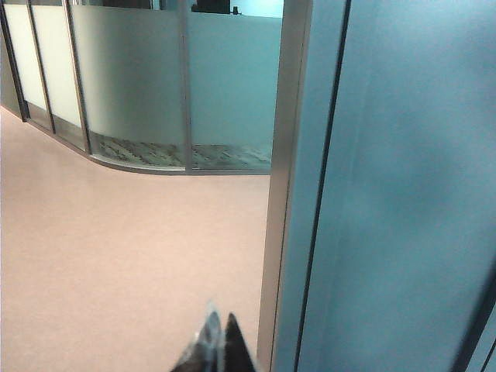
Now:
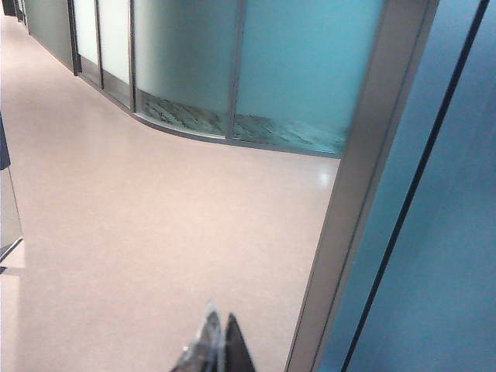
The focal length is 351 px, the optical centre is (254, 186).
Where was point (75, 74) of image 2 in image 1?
[23, 120]
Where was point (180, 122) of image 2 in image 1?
[138, 157]
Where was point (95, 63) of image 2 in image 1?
[44, 108]
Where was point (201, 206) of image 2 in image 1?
[170, 243]
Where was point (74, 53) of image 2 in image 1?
[20, 100]
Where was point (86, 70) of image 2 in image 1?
[35, 116]
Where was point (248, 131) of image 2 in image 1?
[207, 158]
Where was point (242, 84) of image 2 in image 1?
[194, 115]
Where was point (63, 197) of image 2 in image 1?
[28, 255]
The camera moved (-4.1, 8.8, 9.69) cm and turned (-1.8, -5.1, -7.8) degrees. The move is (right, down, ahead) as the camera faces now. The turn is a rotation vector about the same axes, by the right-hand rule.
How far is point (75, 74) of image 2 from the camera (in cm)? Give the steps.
Same point in image 1: (23, 120)
Lens distortion: small
Without the rotation = (23, 120) rotated by (1.8, 5.1, 7.8) degrees = (75, 85)
Shift in y = 85 − 74 = 11 px
Pixels from centre = 85 − 186 = -101 px
Depth = (focal length × move down − pixels from centre × move ahead) ÷ shift = (351 × 8.8 − (-101) × 9.69) ÷ 11 = (3088.8 − (-978.69)) ÷ 11 = 4067.49 ÷ 11 = 369.8 cm
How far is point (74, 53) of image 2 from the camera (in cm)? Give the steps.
Same point in image 1: (20, 100)
Lens distortion: small
Without the rotation = (20, 100) rotated by (1.8, 5.1, 7.8) degrees = (74, 65)
Shift in y = 65 − 53 = 12 px
Pixels from centre = 65 − 186 = -121 px
Depth = (focal length × move down − pixels from centre × move ahead) ÷ shift = (351 × 8.8 − (-121) × 9.69) ÷ 12 = (3088.8 − (-1172.49)) ÷ 12 = 4261.29 ÷ 12 = 355.1 cm
